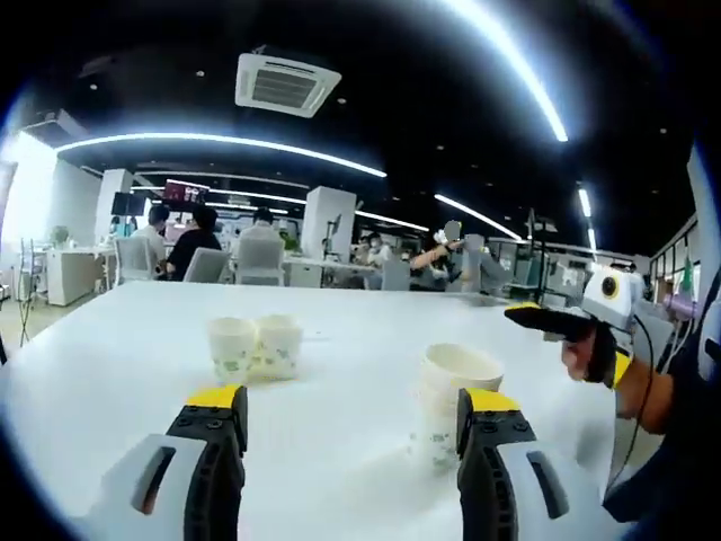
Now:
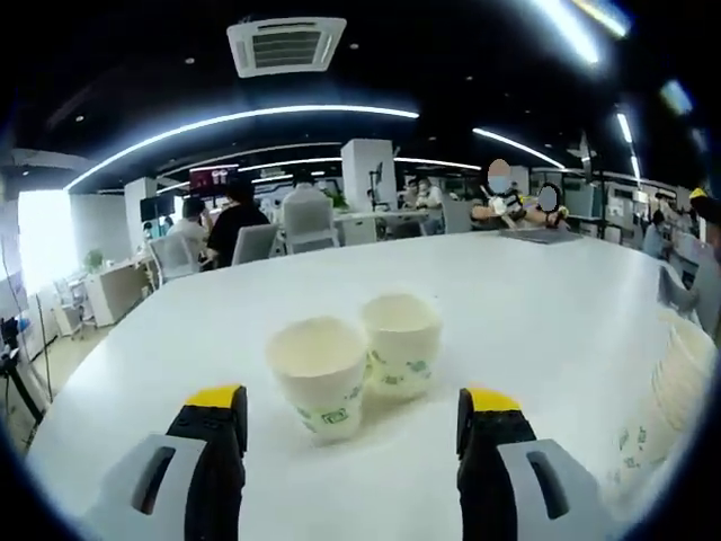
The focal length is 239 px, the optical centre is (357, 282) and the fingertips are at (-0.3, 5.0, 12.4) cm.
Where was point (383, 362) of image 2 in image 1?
[264, 348]
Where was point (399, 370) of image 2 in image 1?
[272, 353]
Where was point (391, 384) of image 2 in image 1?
[267, 364]
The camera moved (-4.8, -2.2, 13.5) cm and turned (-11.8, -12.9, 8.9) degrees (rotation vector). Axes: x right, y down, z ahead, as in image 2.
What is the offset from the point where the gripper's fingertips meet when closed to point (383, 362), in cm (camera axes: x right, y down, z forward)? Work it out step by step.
In image 1: (264, 348)
Lens distortion: too large to triangulate
Estimated depth ~ 19.3 cm
Right of the camera ~ 2.2 cm
Down from the camera ~ 6.8 cm
Offset = (right, down, depth) - fingertips = (2.2, 6.8, 19.3) - (-0.3, 5.0, 12.4) = (2.5, 1.8, 6.9) cm
Between the fingers? no
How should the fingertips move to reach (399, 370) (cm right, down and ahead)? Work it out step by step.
In image 1: (272, 353)
Lens distortion: too large to triangulate
Estimated depth ~ 19.1 cm
Right of the camera ~ 3.6 cm
Down from the camera ~ 7.5 cm
Offset = (right, down, depth) - fingertips = (3.6, 7.5, 19.1) - (-0.3, 5.0, 12.4) = (3.9, 2.5, 6.7) cm
Between the fingers? no
